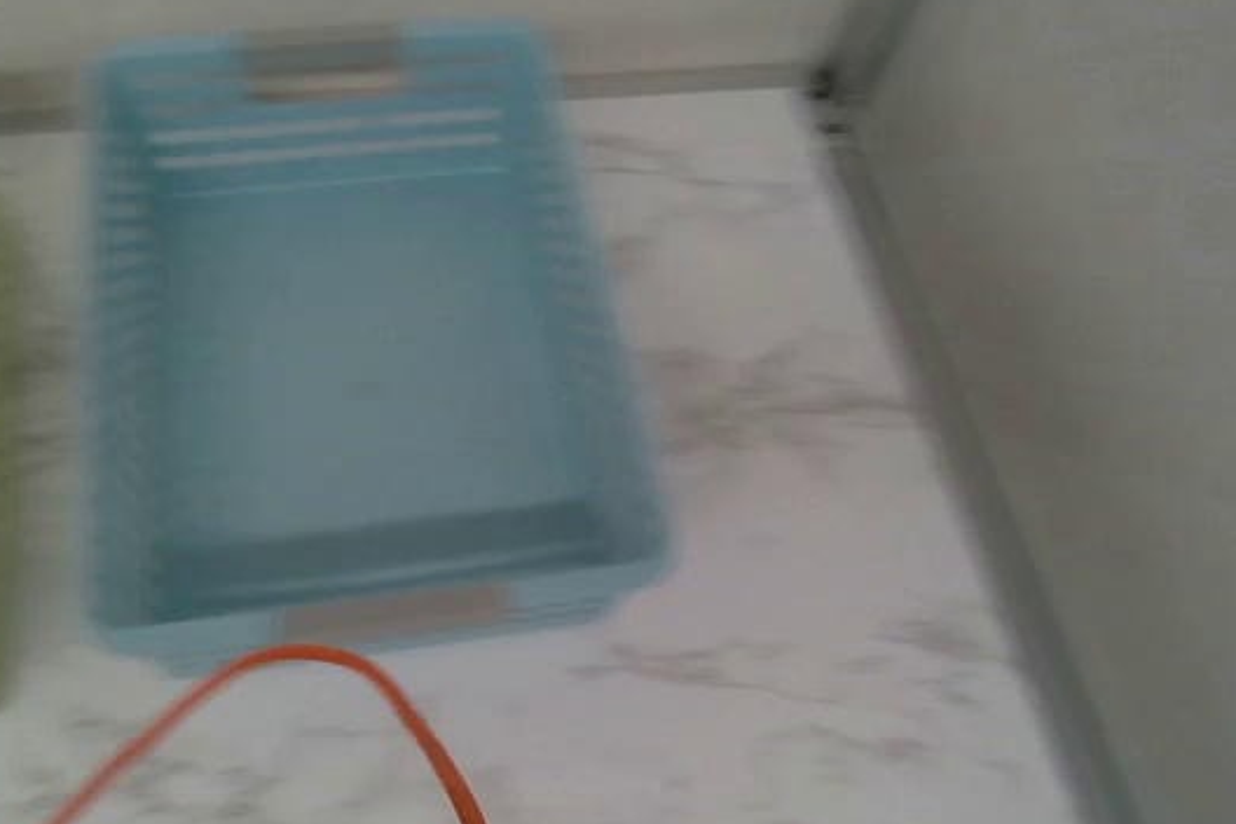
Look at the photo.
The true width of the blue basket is 0.208 metres.
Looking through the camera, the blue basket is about 0.434 metres away.
